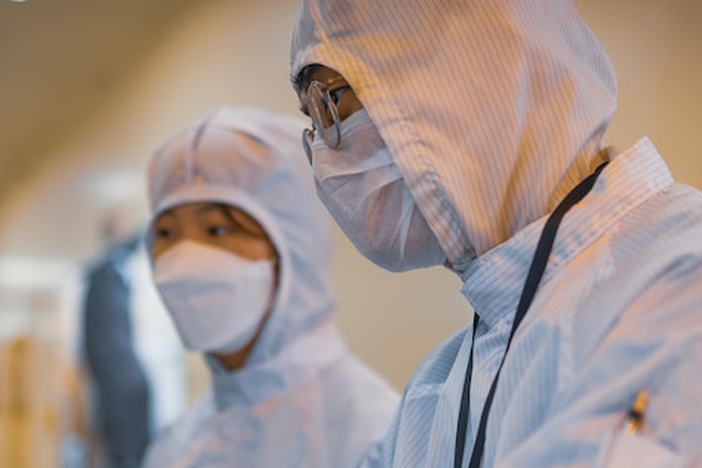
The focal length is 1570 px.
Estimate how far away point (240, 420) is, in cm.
190.5
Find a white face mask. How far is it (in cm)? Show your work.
Location: (373, 199)
Edge pixels: (340, 124), (415, 268)
Apparent size = √((415 − 340)² + (268 − 124)²) = 162 px
Real size ≈ 14.2 cm
Distance from the camera = focal length × real size ÷ apparent size = 1570 × 14.2 ÷ 162 = 137.6 cm
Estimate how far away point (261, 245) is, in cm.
190.4
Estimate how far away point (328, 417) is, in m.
1.83
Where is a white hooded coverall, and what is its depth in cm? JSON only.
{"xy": [243, 417], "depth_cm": 190.4}
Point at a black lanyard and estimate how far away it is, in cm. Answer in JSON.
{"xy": [515, 323], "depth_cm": 124.0}
